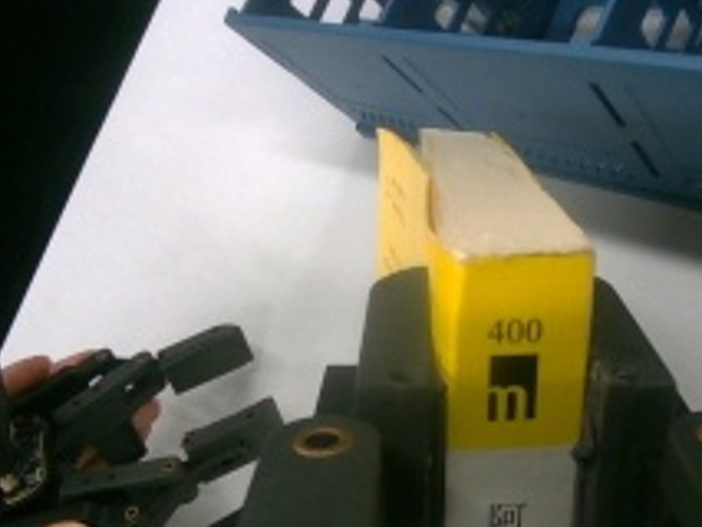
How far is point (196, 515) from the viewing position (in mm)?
355

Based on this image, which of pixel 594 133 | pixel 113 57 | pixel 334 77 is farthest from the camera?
pixel 113 57

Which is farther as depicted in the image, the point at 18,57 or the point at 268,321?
the point at 18,57

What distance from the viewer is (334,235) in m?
0.355

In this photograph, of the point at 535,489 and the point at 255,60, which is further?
the point at 255,60

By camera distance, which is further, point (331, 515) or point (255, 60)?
point (255, 60)

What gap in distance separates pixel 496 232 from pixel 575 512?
35 millimetres

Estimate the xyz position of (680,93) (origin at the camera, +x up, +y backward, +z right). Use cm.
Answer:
(4.3, -17.4, 8.3)

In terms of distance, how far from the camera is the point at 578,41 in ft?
0.978

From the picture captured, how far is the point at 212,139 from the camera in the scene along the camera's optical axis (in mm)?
448

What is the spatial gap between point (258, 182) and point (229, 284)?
0.196 feet

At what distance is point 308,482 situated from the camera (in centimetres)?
6.7

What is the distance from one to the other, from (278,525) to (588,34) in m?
0.285

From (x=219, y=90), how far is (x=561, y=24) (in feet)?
0.769

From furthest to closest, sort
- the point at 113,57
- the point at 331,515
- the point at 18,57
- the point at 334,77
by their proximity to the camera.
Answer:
the point at 113,57
the point at 18,57
the point at 334,77
the point at 331,515

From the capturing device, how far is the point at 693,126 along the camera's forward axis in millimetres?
187

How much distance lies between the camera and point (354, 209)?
0.352 metres

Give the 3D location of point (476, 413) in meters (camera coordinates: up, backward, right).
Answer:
(-0.017, -0.081, 0.014)

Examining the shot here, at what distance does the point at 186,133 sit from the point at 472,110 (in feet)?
0.846

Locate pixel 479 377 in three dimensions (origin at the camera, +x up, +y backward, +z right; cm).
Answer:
(-1.3, -8.0, 1.5)

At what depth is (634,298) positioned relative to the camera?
0.249 m

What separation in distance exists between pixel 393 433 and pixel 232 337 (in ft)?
0.879

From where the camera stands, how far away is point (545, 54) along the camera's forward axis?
0.622ft
